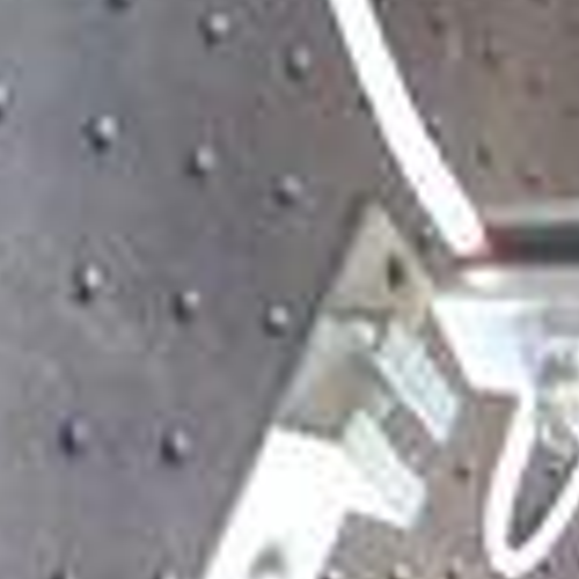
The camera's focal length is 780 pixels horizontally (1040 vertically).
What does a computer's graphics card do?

It processes and renders images for display on a screen.

How far is point (x=62, y=18) located from the bracket at (x=362, y=428)?

About 3.8 inches

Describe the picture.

A blurry close-up shows metal brackets and white cables against a dark surface dotted with a grid of small holes.

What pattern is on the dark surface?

A regular grid of dots

distance camera the bracket at (x=362, y=428)

About 6.9 inches

Distance from camera to point (x=62, y=18): does it exceed 10 inches? Answer yes or no.

No

is point (x=25, y=480) nearer to camera compared to point (x=348, y=194)
Answer yes or no.

Yes

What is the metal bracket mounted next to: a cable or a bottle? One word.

Cable

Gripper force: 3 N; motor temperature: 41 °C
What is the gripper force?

The gripper force is 3 N.

